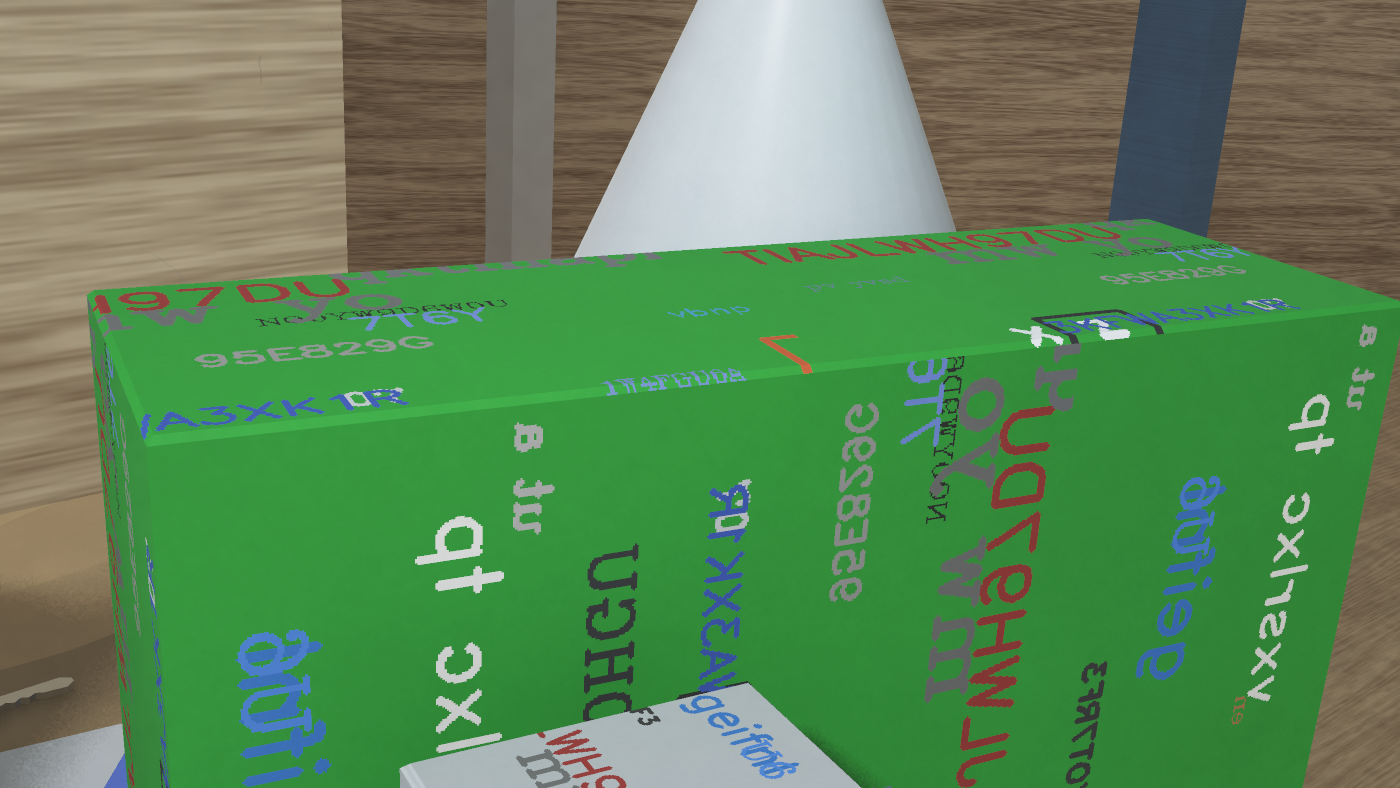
**Question:** Estimate the distance between the camera and the spot at pixel (1184, 781).
**Answer:** 22.9 cm

**Question:** What is the depth value of the spot at pixel (1134, 767)?
**Answer:** 22.2 cm

**Question:** Which of the two, the spot at pixel (287, 129) or the spot at pixel (937, 289), is further from the camera?
**Answer:** the spot at pixel (287, 129)

**Question:** I'd like the distance from the camera to the spot at pixel (183, 506).
**Answer:** 14.6 cm

**Question:** Depth-wise, which is further back, the spot at pixel (1088, 754) or the spot at pixel (704, 605)?
**Answer:** the spot at pixel (1088, 754)

**Question:** What's the distance between the spot at pixel (1134, 767) and the spot at pixel (704, 605)?
**Answer:** 8.3 cm

